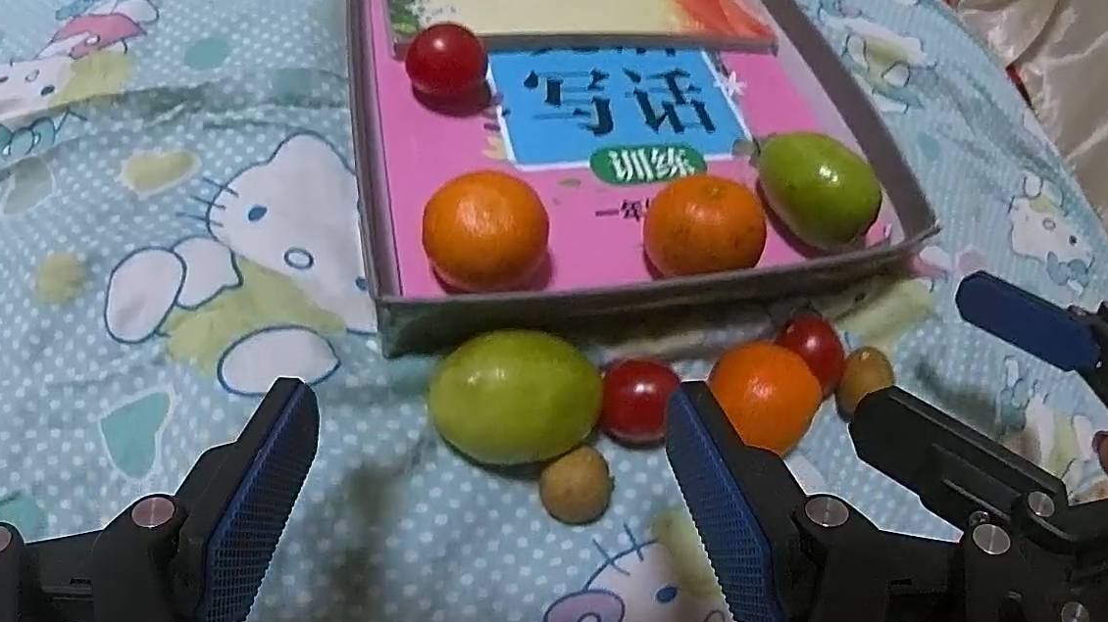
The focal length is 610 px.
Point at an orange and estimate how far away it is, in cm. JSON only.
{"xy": [484, 226], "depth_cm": 17.4}
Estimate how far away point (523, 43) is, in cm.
26.2
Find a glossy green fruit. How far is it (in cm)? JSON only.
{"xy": [822, 186], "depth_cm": 20.1}
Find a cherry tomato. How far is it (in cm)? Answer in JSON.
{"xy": [636, 385], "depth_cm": 17.5}
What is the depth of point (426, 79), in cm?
22.6
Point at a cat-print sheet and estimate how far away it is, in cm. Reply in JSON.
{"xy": [43, 186], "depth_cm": 18.9}
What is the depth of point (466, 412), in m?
0.156
